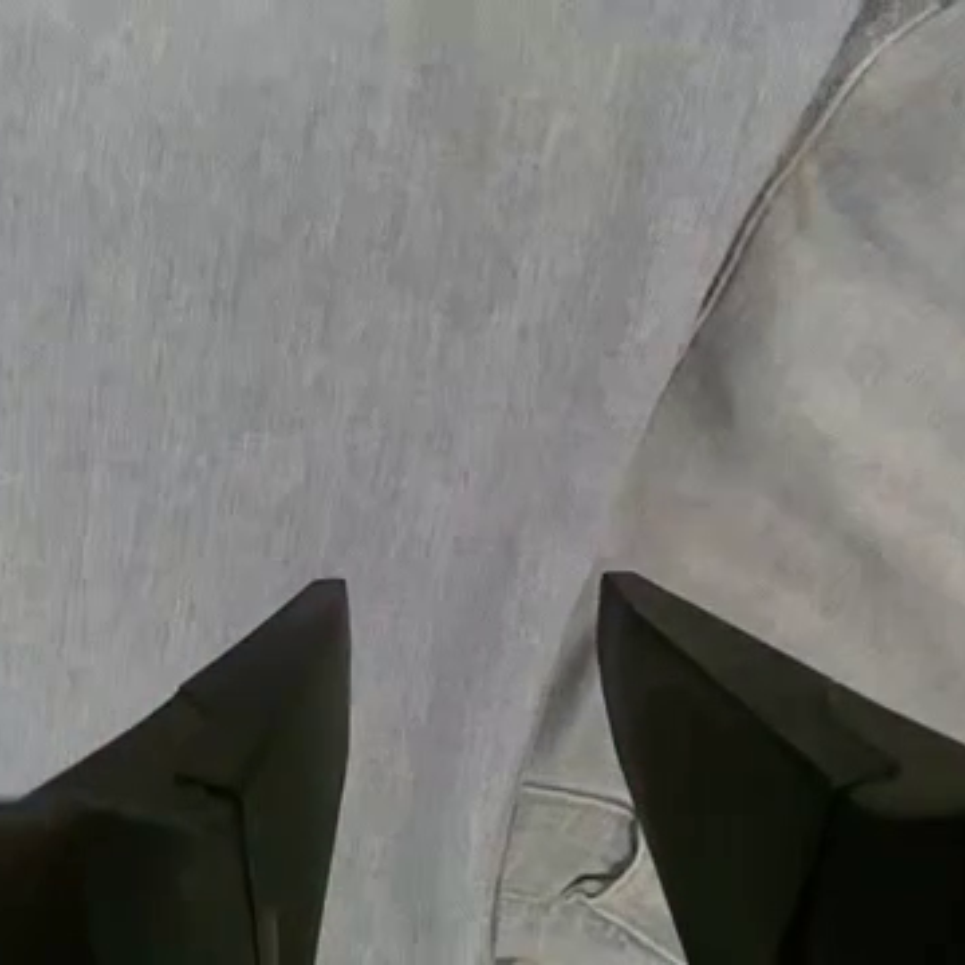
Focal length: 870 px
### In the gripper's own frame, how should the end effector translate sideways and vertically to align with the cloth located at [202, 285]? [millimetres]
Left: 60 millimetres / up: 25 millimetres.

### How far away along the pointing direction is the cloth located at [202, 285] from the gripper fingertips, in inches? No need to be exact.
Approximately 5 inches.

